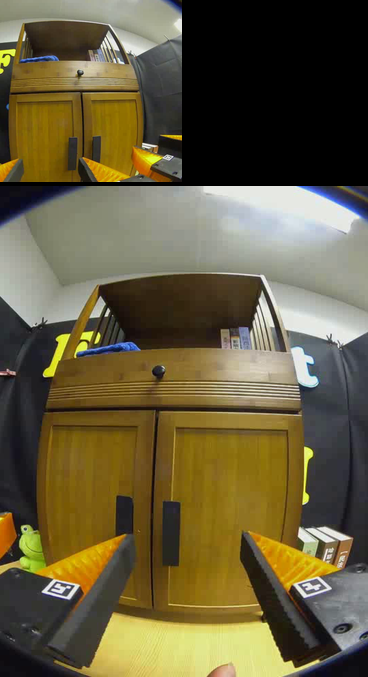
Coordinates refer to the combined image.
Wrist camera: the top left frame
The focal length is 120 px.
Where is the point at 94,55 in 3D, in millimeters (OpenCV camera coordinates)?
(44, -298, 835)

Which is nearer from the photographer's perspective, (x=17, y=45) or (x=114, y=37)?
(x=17, y=45)

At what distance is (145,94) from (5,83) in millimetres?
1434

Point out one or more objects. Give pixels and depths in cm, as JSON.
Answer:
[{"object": "dark vertical handle", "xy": [72, 153], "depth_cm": 34.7}, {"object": "round knob", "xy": [79, 72], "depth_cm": 46.3}, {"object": "blue cloth", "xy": [39, 59], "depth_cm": 50.3}, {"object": "wooden shoe cabinet", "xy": [75, 118], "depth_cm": 42.1}]

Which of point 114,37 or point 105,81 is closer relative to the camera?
point 105,81

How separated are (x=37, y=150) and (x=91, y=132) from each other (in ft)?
0.742

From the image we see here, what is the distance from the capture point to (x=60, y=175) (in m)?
0.336

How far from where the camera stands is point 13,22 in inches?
58.40

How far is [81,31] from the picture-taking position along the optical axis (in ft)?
2.513

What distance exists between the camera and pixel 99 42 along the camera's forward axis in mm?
905

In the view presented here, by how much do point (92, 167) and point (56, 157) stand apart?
333 mm

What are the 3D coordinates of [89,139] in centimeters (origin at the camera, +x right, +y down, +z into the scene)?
(0.4, 20.5, 40.9)

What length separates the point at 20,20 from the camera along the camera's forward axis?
156.7cm

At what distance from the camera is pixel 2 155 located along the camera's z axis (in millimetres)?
584

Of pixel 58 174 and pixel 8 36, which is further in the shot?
pixel 8 36

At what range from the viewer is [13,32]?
137.5cm

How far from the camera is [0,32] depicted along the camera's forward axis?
130.3 centimetres

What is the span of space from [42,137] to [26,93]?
20.7cm
